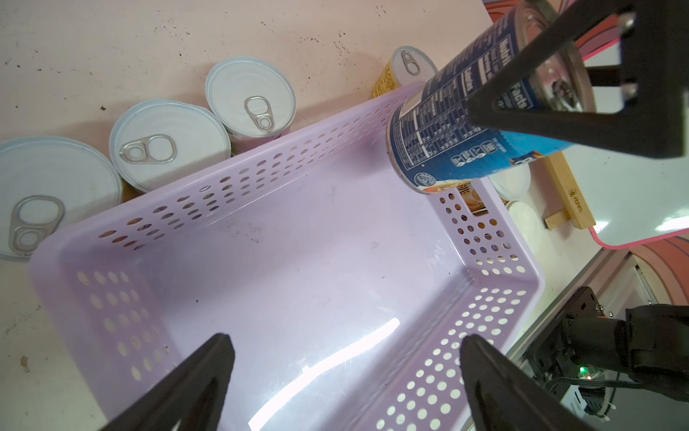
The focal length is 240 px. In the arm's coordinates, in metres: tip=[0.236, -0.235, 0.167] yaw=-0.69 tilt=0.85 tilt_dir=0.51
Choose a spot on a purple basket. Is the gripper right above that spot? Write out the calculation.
Purple basket: pixel (298, 280)
Where the gripper would land: (285, 316)
Offset right in the picture ≈ 0.012 m
Offset up in the picture ≈ 0.032 m
Picture right, in the arm's axes = (cos(yaw), sin(yaw)) = (cos(-0.69), sin(-0.69)) = (0.771, -0.637)
Picture up, in the arm's axes = (-sin(yaw), cos(yaw)) = (0.637, 0.771)
Move = offset right × picture right + offset up × picture up = 0.012 × (0.771, -0.637) + 0.032 × (0.637, 0.771) = (0.030, 0.017) m
Target = tip + move = (0.236, -0.235) + (0.030, 0.017) = (0.266, -0.218) m
Length of the move = √(0.030² + 0.017²) = 0.034 m
Lined up (within 0.02 m)? 0.034 ≥ 0.02, so no
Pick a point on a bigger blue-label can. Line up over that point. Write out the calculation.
Bigger blue-label can: pixel (458, 123)
Where the gripper would land: (285, 316)
Offset right in the picture ≈ 0.080 m
Offset up in the picture ≈ 0.118 m
Picture right, in the arm's axes = (cos(yaw), sin(yaw)) = (cos(-0.69), sin(-0.69)) = (0.771, -0.637)
Picture up, in the arm's axes = (-sin(yaw), cos(yaw)) = (0.637, 0.771)
Move = offset right × picture right + offset up × picture up = 0.080 × (0.771, -0.637) + 0.118 × (0.637, 0.771) = (0.137, 0.040) m
Target = tip + move = (0.236, -0.235) + (0.137, 0.040) = (0.373, -0.195) m
Length of the move = √(0.137² + 0.040²) = 0.143 m
Lined up before the move (within 0.02 m)? 0.143 ≥ 0.02, so no
